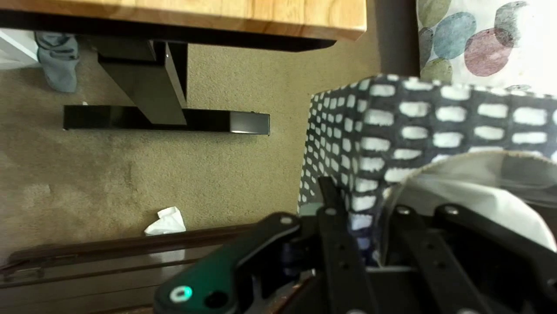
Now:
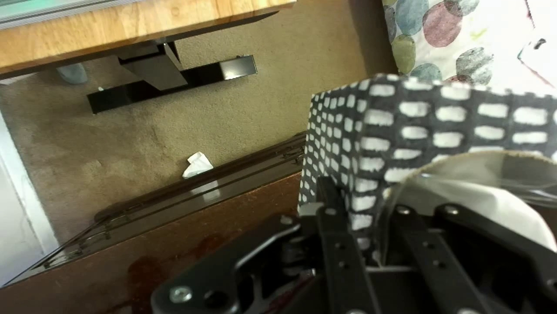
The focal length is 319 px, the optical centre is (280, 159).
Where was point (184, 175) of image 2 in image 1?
[147, 231]
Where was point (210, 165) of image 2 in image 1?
[183, 227]
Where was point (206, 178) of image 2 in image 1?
[172, 242]
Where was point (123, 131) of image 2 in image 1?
[93, 159]
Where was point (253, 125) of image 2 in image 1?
[248, 192]
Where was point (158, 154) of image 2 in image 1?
[125, 197]
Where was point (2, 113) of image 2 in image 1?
out of view
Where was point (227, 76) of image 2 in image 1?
[234, 129]
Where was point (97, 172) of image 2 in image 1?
[42, 198]
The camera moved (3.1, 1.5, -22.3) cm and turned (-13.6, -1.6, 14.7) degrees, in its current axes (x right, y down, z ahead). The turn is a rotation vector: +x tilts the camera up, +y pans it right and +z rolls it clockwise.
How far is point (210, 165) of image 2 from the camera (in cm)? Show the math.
Same point in image 1: (183, 227)
Lens distortion: small
Without the rotation = (183, 227) rotated by (13.6, 1.6, -14.7) degrees = (205, 171)
Shift in y = 171 - 165 = 6 px, too small to triangulate
Depth by eye ≈ 134.7 cm
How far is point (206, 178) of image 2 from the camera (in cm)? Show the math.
Same point in image 1: (172, 242)
Lens distortion: small
Without the rotation = (172, 242) rotated by (13.6, 1.6, -14.7) degrees = (200, 187)
Shift in y = 187 - 178 = 9 px, too small to triangulate
Depth by eye ≈ 122.6 cm
